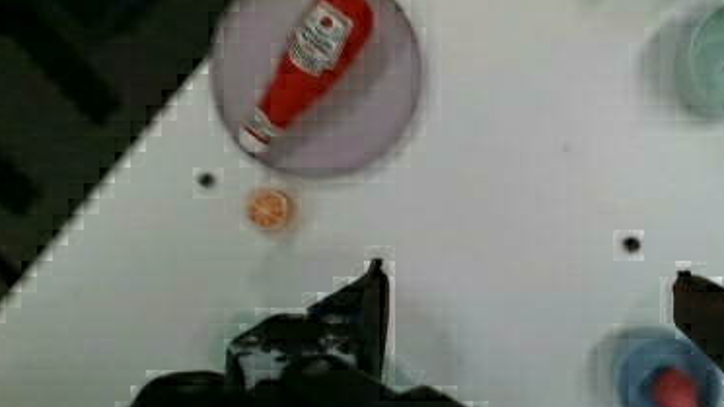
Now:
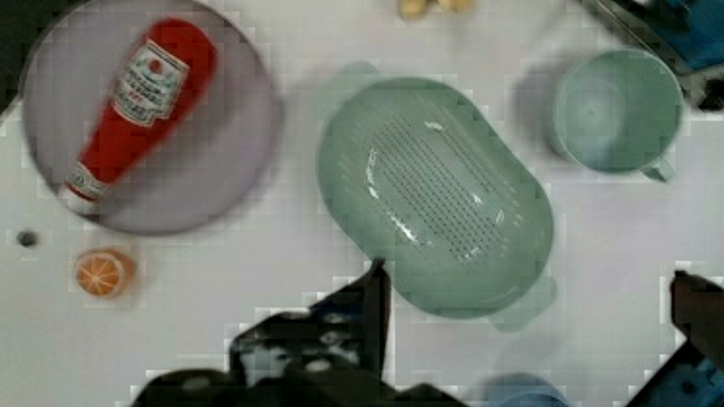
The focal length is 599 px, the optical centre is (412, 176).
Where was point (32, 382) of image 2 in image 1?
out of view
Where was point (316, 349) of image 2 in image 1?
on the gripper
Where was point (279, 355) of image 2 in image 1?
on the gripper
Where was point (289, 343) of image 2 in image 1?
on the gripper
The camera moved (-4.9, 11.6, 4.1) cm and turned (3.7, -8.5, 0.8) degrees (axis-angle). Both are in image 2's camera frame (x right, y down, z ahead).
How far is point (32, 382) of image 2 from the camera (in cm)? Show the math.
Match in image 1: out of view, so can't triangulate
Estimated depth ≈ 54.6 cm
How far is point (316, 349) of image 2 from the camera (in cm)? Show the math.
Match in image 1: it moves with the camera, so can't triangulate
Estimated depth ≈ 11.2 cm
